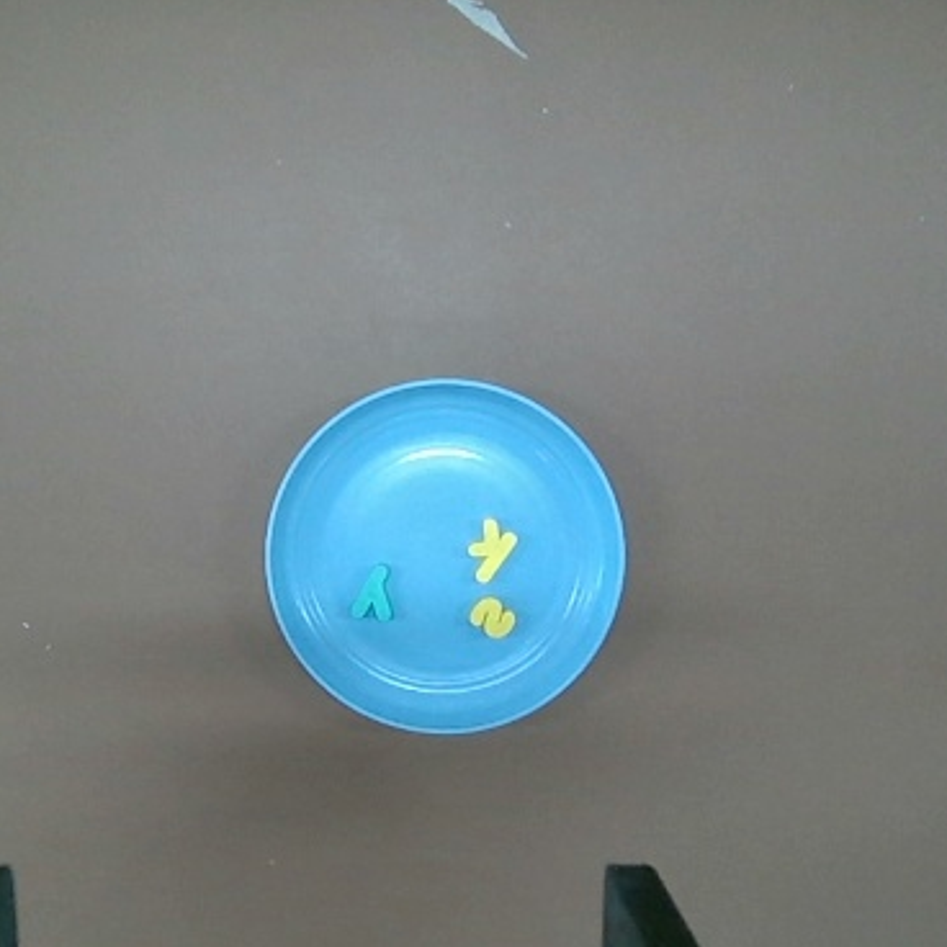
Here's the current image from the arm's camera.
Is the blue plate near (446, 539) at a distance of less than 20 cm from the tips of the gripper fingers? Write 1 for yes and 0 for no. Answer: 0
